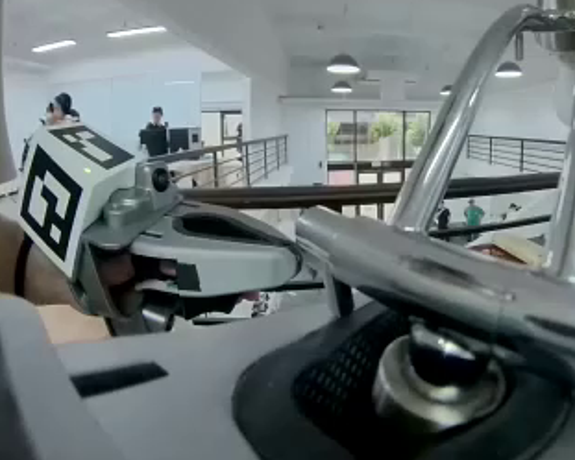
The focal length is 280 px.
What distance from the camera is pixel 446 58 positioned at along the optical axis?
5157mm

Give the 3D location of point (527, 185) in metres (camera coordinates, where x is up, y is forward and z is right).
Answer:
(0.142, 0.921, 1.041)

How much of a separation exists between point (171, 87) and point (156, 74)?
41.8cm

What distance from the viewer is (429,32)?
4.32 meters

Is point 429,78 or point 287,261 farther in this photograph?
point 429,78

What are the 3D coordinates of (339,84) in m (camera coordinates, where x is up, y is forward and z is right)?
(3.490, 6.148, 1.056)

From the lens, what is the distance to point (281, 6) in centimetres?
404.7

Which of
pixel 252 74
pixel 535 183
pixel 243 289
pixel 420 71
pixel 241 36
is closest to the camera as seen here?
pixel 243 289

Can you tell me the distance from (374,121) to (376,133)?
1.149 ft

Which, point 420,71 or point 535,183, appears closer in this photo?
point 535,183

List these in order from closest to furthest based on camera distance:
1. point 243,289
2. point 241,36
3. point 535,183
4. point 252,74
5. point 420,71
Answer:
point 243,289, point 535,183, point 241,36, point 252,74, point 420,71

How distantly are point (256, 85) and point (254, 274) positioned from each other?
6.06 m

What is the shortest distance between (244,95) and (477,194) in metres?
5.17

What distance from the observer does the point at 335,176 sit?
748.8 centimetres

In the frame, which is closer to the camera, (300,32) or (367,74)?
(300,32)

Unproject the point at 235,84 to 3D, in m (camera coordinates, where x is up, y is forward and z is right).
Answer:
(2.833, 5.464, -1.220)

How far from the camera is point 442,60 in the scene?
207.63 inches

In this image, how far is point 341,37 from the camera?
16.502ft

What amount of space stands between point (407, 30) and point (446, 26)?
0.85 m

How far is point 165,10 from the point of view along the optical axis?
230.2cm

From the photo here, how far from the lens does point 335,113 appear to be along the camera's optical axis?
6670 mm

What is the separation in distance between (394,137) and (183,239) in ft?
24.09

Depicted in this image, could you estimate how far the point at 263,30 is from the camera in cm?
450.5
